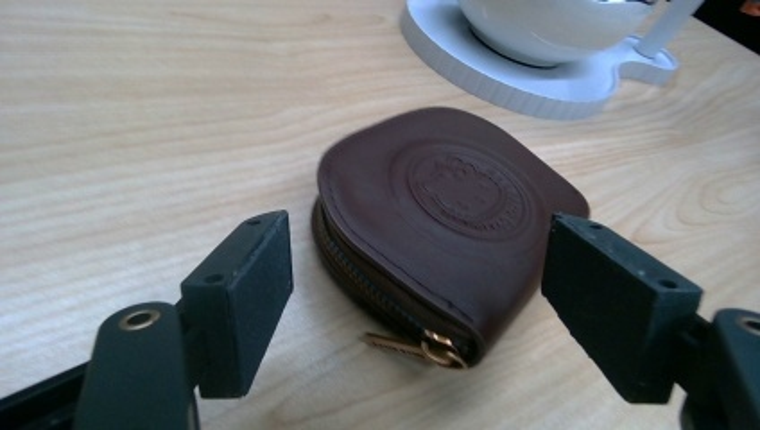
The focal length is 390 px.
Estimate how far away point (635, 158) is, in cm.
25.0
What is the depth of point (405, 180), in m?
0.140
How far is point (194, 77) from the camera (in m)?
0.191
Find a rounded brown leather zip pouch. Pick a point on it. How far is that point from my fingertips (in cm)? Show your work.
Where the fingertips would meet: at (413, 241), depth: about 11.4 cm
Rounded brown leather zip pouch: at (440, 201), depth: about 13.8 cm
Ahead = object depth - fingertip depth = 13.8 - 11.4 = 2.4 cm
Right of the fingertips: about 1.2 cm
Down from the fingertips: about -1.2 cm
Total distance = sqrt(ahead^2 + right^2 + down^2) = sqrt(2.4^2 + 1.2^2 + (-1.2)^2) = 2.9 cm
